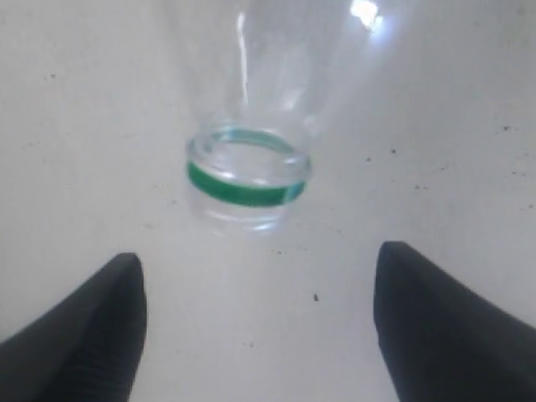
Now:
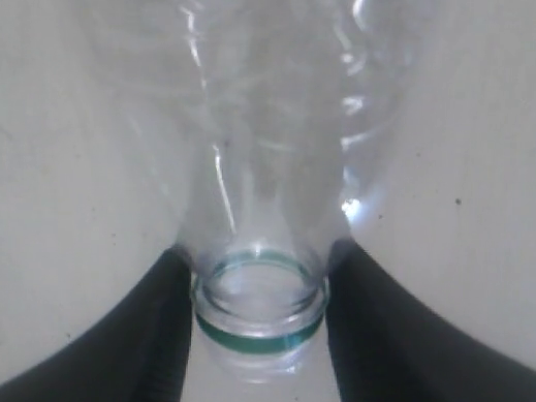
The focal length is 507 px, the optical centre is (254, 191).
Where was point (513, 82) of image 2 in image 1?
out of view
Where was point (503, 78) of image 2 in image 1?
out of view
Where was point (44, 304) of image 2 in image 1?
[231, 318]
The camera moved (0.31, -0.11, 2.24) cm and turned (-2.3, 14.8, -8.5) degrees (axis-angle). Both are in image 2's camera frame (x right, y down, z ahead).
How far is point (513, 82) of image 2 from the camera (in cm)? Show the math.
Match in image 1: out of view, so can't triangulate
Estimated depth ~ 12.5 cm
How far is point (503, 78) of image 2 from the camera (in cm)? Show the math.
Match in image 1: out of view, so can't triangulate
Estimated depth ~ 12.5 cm
